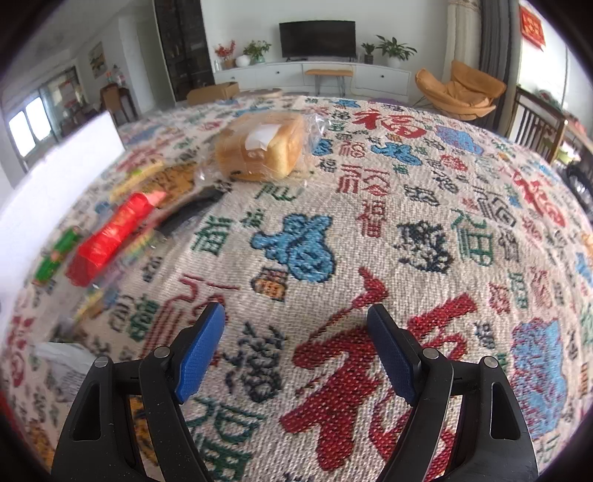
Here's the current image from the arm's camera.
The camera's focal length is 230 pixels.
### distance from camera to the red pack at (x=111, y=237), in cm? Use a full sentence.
The distance from the camera to the red pack at (x=111, y=237) is 14.2 cm.

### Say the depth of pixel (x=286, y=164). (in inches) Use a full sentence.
Pixel (x=286, y=164) lies at roughly 7.5 in from the camera.

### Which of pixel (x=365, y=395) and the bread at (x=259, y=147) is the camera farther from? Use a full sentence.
Measured from the camera, the farther of pixel (x=365, y=395) and the bread at (x=259, y=147) is the bread at (x=259, y=147).

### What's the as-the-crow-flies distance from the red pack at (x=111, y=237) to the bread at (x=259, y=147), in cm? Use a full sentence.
Measured in 3D, the distance from the red pack at (x=111, y=237) to the bread at (x=259, y=147) is 14.1 cm.

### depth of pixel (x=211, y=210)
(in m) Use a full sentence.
From the lens, pixel (x=211, y=210) is about 0.185 m away.

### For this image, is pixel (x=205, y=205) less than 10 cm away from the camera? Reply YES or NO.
NO

